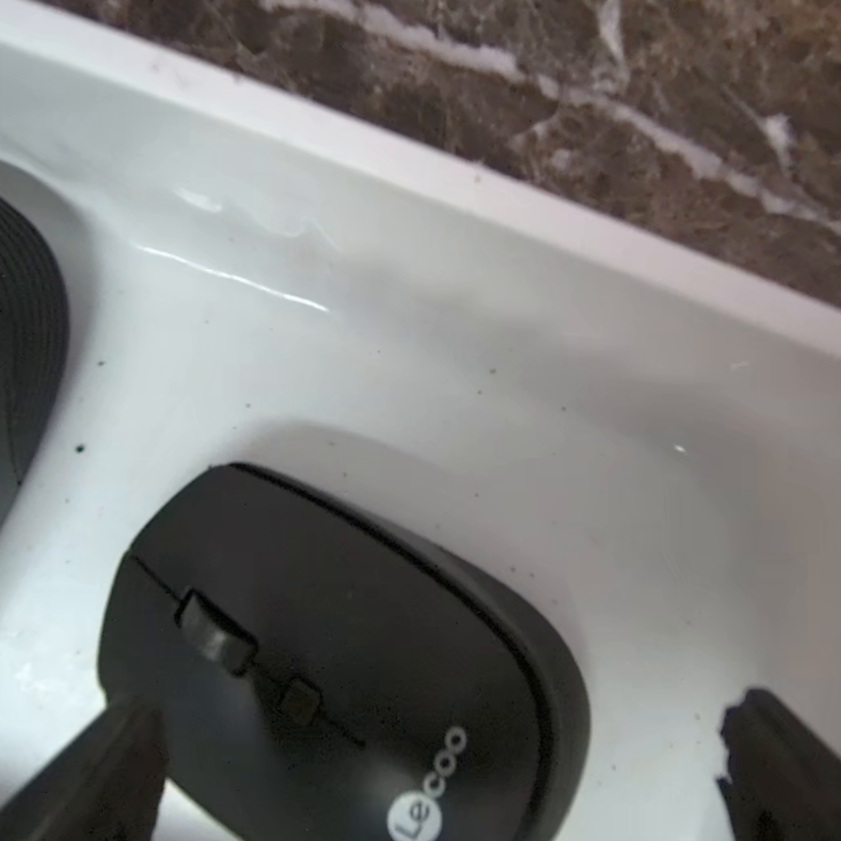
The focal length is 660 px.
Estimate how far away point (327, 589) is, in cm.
11.9
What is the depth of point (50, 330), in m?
0.127
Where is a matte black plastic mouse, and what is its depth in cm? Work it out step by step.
Location: (366, 689)
Endpoints: (121, 569), (559, 822)
Span in pixels = sqrt((559 - 121)**2 + (822 - 569)**2) = 506 px
True span ~ 9.0 cm
Distance from the camera = focal length * true span / span in pixels = 660 * 9.0 / 506 = 11.7 cm
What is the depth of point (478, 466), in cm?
14.7
